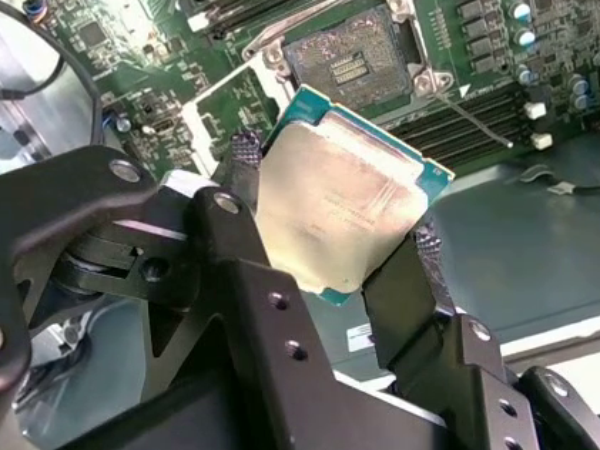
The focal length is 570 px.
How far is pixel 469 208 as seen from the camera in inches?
13.16

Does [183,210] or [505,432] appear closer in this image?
[505,432]

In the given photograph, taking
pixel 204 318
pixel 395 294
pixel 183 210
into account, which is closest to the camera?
pixel 204 318

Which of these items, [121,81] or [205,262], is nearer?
[205,262]

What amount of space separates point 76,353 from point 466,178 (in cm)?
27.0

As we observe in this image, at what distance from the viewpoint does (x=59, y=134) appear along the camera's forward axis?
353 millimetres

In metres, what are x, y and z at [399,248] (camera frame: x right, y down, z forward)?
(0.026, 0.006, 0.150)

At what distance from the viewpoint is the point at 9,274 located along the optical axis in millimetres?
71

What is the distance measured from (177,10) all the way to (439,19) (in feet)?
0.454

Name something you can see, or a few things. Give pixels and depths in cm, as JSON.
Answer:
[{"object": "cpu cover", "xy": [274, 60], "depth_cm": 30.9}]

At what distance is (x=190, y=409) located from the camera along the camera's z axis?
0.069 metres

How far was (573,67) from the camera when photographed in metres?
0.318

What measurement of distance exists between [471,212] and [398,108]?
73 millimetres

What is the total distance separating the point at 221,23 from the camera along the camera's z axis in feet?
0.985

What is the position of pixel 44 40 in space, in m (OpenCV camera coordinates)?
(-0.136, -0.099, 0.302)

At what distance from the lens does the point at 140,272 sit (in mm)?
106

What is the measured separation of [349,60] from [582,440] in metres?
0.255

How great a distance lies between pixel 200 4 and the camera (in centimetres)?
29.4
